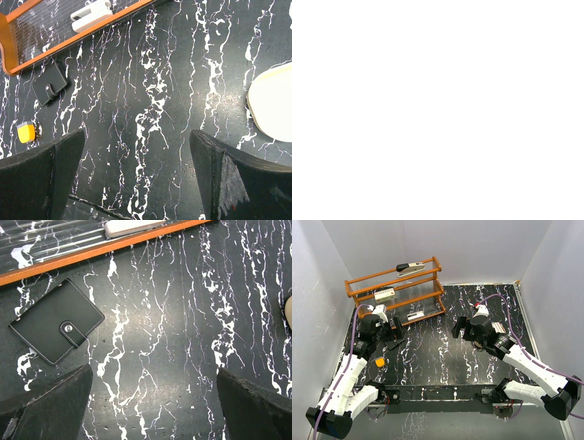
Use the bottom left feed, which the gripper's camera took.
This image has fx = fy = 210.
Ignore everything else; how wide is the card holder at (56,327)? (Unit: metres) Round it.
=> Around 0.10 m, I'd say.
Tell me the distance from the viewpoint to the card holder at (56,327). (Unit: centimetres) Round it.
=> Approximately 29 cm.
